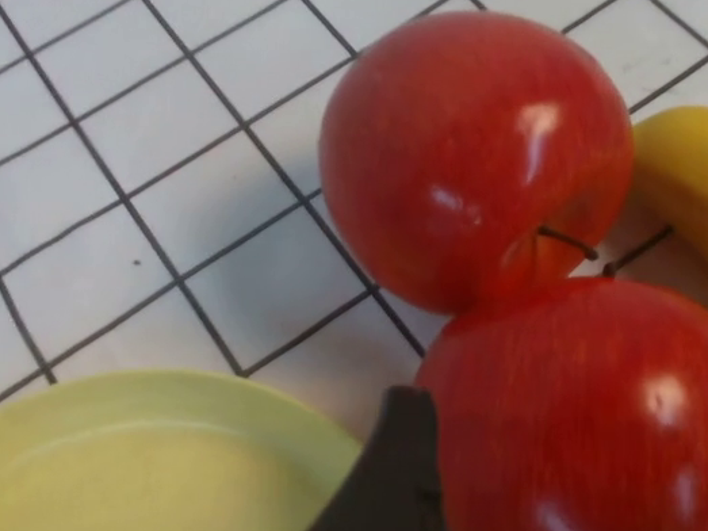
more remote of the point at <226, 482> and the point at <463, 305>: the point at <226, 482>
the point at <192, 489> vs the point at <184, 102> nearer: the point at <192, 489>
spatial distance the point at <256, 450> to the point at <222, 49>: 0.162 meters
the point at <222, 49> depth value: 0.321 meters
